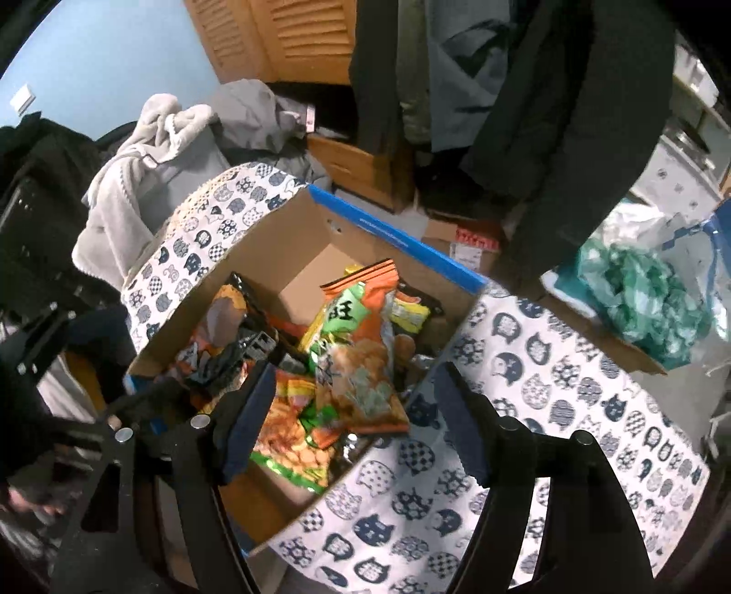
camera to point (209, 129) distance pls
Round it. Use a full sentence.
Looking through the camera, point (209, 129) is about 43 cm away.

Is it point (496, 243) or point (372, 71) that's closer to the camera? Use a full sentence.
For point (496, 243) versus point (372, 71), closer to the camera is point (372, 71).

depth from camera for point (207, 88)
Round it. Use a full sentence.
The depth of point (207, 88) is 78 cm.

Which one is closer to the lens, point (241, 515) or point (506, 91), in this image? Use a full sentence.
Of point (506, 91) and point (241, 515), the one nearer the lens is point (241, 515).

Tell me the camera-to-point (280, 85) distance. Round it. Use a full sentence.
Relative to the camera, point (280, 85) sits at a depth of 70 cm.

